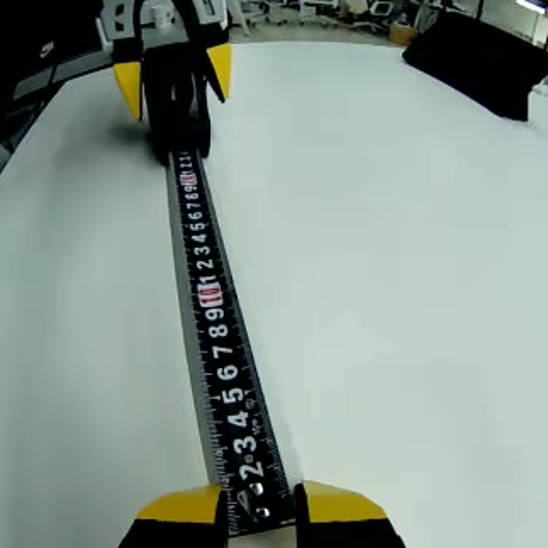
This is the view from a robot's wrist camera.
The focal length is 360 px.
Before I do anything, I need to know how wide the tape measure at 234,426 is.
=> Around 3cm across.
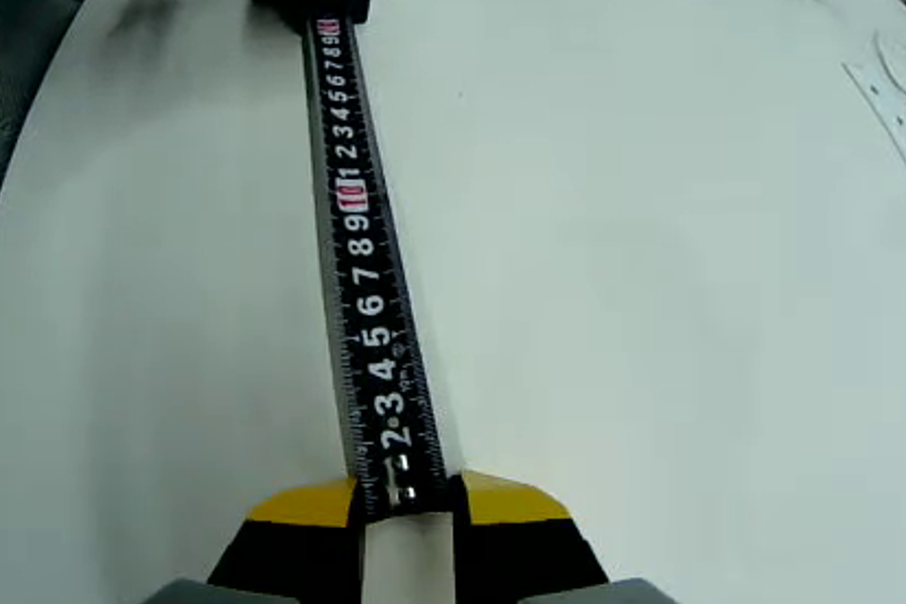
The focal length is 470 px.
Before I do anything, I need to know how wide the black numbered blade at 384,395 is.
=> Around 2cm across.
